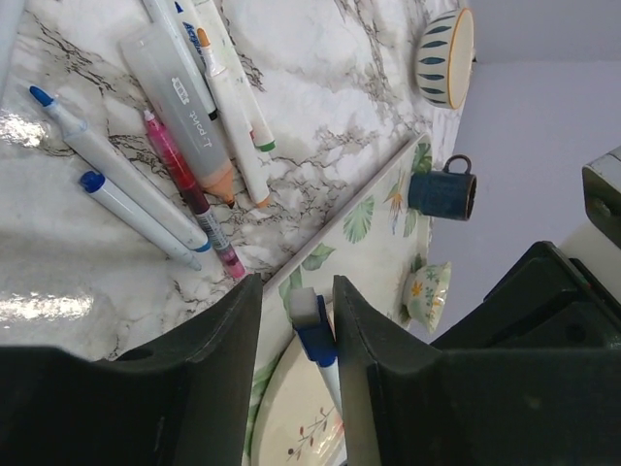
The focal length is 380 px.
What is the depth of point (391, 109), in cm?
43.4
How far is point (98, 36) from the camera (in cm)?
15.5
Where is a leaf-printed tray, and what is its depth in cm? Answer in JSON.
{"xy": [370, 245], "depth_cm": 44.1}
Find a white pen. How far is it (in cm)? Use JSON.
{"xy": [102, 189], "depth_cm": 16.3}
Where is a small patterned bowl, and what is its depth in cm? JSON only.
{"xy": [447, 43], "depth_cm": 41.1}
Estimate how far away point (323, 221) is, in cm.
35.3
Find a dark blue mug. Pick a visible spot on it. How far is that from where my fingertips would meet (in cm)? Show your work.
Where the fingertips would meet: at (296, 285), depth ≈ 14.9 cm
Dark blue mug: at (442, 194), depth ≈ 50.3 cm
Forward = object depth - fingertip depth = 50.3 - 14.9 = 35.4 cm
Right of the fingertips ≈ 17.8 cm
Down from the fingertips ≈ -7.6 cm
Distance = √(forward² + right² + down²) = √(35.4² + 17.8² + (-7.6)²) = 40.3 cm
